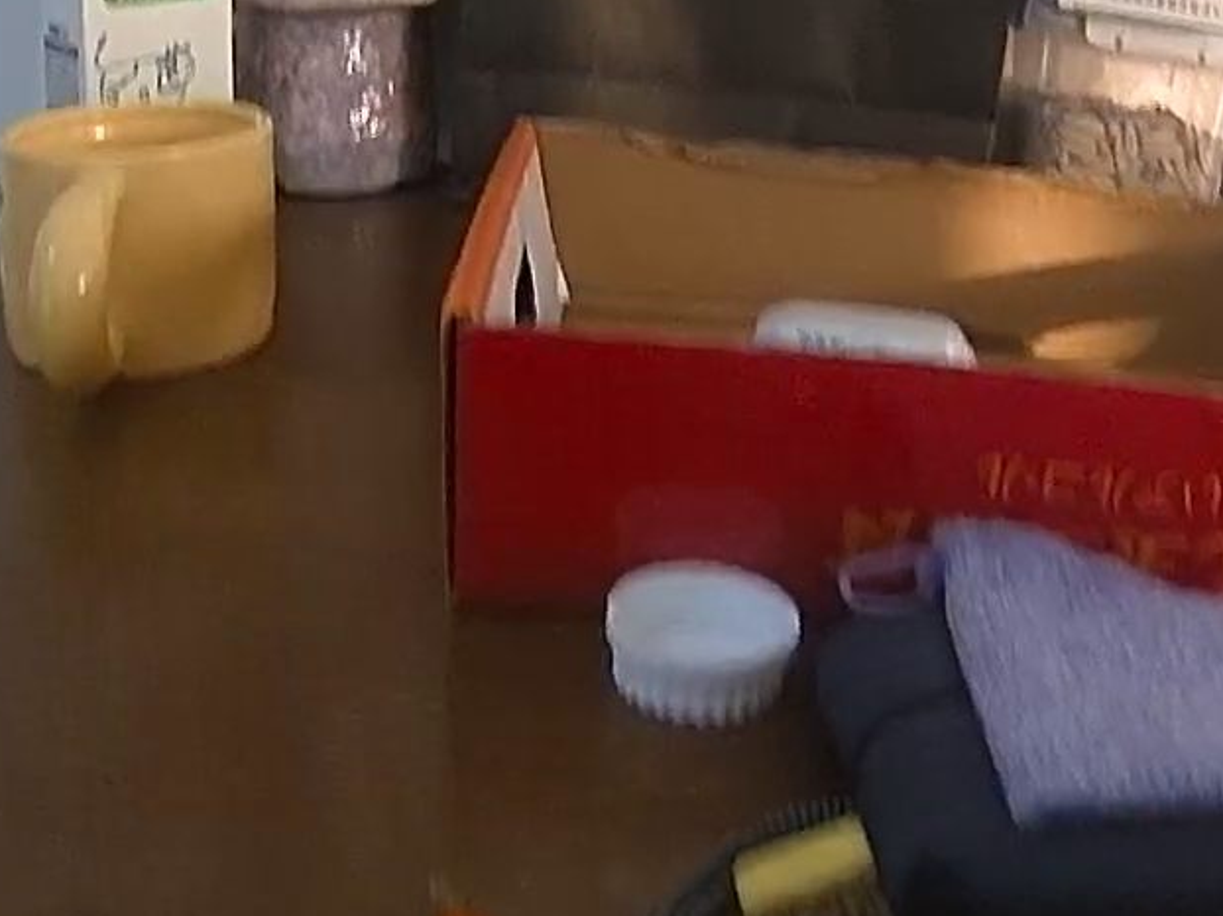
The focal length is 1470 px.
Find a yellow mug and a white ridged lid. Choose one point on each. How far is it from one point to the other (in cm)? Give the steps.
Yellow mug: at (132, 213), depth ~ 42.0 cm
White ridged lid: at (700, 639), depth ~ 30.8 cm
Difference across the image ~ 21.5 cm
Depth difference = 42.0 - 30.8 = 11.2 cm
Total distance = sqrt(difference across the image**2 + depth difference**2) = sqrt(21.5**2 + 11.2**2) = 24.2 cm
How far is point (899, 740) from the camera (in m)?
0.238
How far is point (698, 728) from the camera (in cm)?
30.9
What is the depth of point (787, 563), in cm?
33.5
